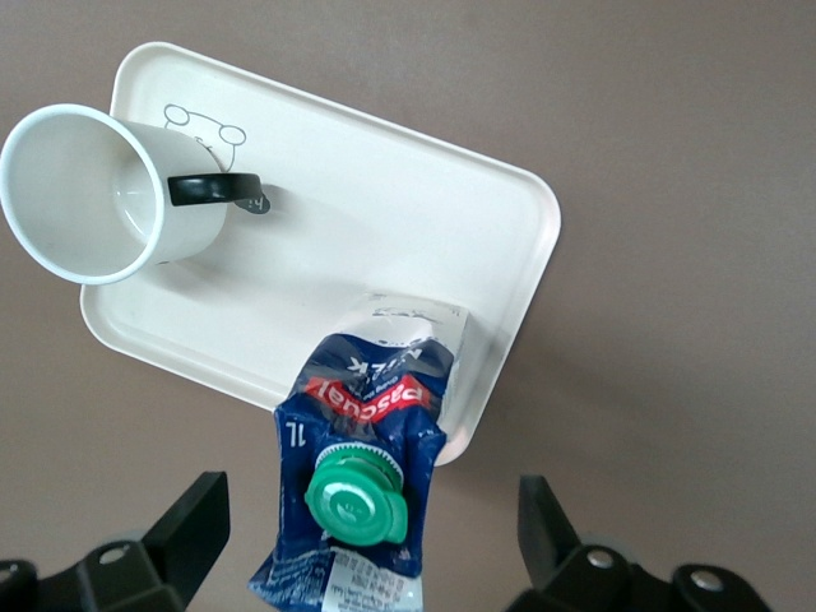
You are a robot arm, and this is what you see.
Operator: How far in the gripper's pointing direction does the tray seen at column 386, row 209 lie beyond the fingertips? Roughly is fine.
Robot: Measured along the approach axis, the fingertips are short of the tray by 0.18 m.
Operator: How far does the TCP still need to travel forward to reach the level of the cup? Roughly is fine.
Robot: Along the gripper's pointing direction, the cup lies ahead of the fingertips by 0.18 m.
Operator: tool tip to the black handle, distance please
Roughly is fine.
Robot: The gap between the jaw tips and the black handle is about 0.20 m.
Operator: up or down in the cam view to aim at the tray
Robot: To point straight at the tray, the robot's hand shifts in its camera picture up.
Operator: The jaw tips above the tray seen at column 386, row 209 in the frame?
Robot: No.
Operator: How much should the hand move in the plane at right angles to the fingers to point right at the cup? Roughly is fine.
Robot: Centering the claw on the cup means moving it 0.20 m to the left and 0.12 m up.
